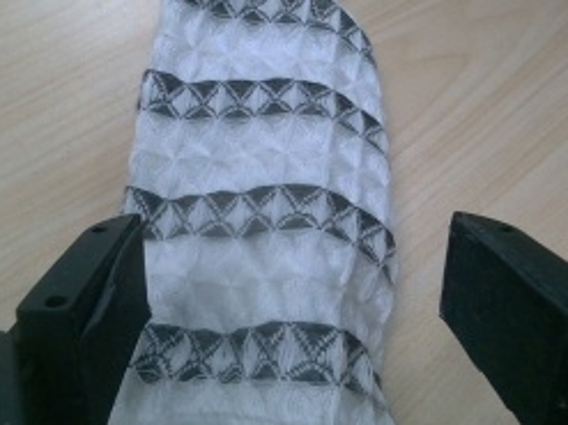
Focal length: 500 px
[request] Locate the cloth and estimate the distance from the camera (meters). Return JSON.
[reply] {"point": [265, 203], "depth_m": 0.125}
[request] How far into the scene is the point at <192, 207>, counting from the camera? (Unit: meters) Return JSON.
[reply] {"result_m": 0.129}
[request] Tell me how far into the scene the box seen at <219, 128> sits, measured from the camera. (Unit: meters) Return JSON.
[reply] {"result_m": null}
